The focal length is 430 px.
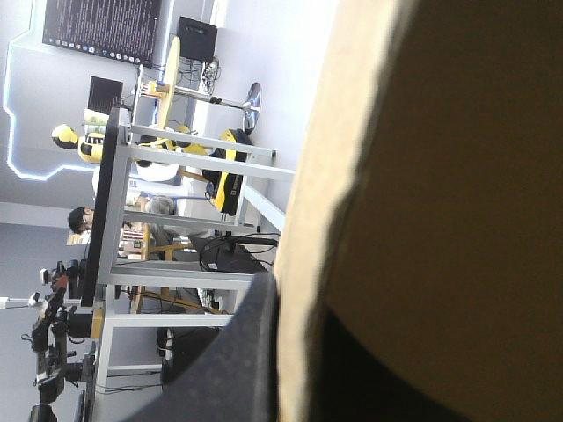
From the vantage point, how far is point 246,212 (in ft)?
10.019

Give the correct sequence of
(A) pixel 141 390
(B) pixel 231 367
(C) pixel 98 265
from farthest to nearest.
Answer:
1. (A) pixel 141 390
2. (C) pixel 98 265
3. (B) pixel 231 367

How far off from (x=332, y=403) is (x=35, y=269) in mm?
4620

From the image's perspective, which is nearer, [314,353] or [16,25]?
[314,353]

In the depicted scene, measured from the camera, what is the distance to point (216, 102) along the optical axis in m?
3.662

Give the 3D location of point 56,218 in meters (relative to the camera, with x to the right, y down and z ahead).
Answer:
(-2.574, 0.341, 5.108)

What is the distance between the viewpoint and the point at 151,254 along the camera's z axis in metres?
3.333

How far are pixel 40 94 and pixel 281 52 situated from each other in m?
3.449

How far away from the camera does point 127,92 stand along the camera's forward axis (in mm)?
5229

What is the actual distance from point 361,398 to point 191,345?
229.9cm

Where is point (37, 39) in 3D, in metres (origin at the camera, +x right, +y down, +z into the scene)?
(-2.691, -1.685, 4.920)

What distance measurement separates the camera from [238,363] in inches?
2.93

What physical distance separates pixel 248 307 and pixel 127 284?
6.283 ft

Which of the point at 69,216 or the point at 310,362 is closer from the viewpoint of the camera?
the point at 310,362

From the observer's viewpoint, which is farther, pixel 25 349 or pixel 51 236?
pixel 51 236

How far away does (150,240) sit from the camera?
3380 mm

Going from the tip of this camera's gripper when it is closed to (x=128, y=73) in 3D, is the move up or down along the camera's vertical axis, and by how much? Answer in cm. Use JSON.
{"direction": "up", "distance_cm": 141.3}

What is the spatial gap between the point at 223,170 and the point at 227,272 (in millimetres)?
613

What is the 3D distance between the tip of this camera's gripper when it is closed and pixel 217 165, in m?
1.742

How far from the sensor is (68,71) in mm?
5052

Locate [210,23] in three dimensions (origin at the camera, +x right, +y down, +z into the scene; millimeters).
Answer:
(-809, -2001, 5261)

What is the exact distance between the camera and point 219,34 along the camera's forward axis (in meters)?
5.071

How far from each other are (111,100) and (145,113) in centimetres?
70.8

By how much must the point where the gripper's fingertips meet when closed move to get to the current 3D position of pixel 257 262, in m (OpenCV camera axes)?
(-0.114, 0.367, 2.239)

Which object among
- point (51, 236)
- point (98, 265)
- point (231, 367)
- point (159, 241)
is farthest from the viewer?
point (51, 236)

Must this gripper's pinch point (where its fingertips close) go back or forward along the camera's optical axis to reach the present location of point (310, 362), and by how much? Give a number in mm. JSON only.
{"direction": "back", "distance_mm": 46}

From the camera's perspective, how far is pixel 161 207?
353.9cm
